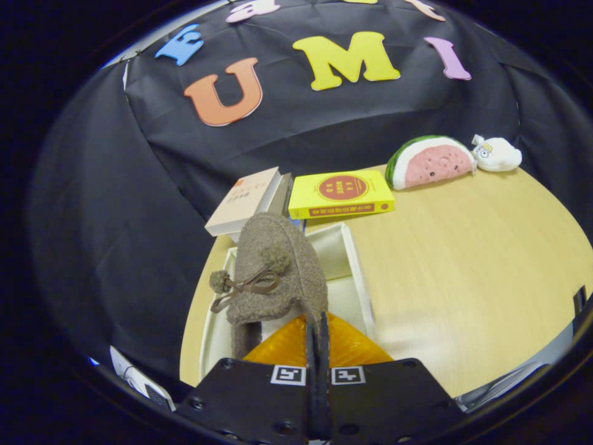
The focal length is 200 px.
what's the real distance pixel x=311, y=224 to pixel x=335, y=91
[inches]
22.8 inches.
Locate the yellow book and estimate the distance from the camera (inches).
x=340, y=194, 19.5 inches
how far away is the beige book from the camera in this shot
[inches]
20.7 inches.
Camera-to-watermelon plush range (inches)?
17.0 inches.
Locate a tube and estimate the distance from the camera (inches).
Not visible.
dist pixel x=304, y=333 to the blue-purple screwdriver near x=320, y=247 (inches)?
No blue-purple screwdriver in this image.
